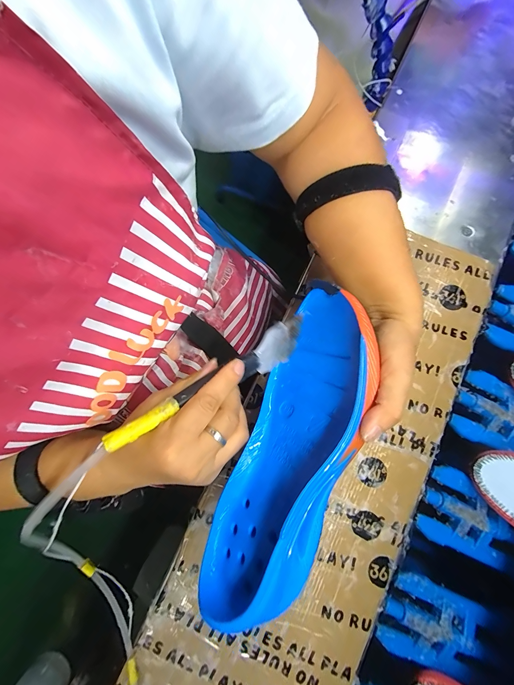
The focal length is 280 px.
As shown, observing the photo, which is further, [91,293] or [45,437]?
[45,437]

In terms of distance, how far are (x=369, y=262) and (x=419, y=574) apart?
40.0 centimetres

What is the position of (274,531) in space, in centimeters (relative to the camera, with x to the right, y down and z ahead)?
(1.4, 14.5, 21.5)

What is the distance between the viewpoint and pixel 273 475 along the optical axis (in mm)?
235

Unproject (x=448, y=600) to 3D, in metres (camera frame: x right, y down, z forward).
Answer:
(0.242, 0.328, 0.357)

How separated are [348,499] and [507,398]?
0.270 metres

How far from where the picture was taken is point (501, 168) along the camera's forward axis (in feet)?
1.348

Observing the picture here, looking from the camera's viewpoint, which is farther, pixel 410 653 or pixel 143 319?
pixel 410 653

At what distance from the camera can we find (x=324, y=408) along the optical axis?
0.223m

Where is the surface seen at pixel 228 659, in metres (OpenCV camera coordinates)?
(-0.031, 0.348, 0.310)

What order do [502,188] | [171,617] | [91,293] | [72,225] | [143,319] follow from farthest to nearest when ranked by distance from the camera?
[502,188]
[171,617]
[143,319]
[91,293]
[72,225]

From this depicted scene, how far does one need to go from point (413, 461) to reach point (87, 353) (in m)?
0.364

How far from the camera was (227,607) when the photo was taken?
21.2 cm

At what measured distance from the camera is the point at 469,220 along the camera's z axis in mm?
394

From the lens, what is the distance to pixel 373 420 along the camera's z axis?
19.0 centimetres

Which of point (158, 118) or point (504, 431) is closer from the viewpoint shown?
point (158, 118)

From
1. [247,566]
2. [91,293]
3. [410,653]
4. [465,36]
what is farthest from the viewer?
[465,36]

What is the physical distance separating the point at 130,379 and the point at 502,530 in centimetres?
48.8

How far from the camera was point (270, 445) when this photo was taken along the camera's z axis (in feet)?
0.810

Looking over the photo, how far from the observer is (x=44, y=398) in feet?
0.601

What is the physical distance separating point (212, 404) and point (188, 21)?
0.205 m

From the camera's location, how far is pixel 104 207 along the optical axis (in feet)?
0.492

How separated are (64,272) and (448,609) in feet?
1.794
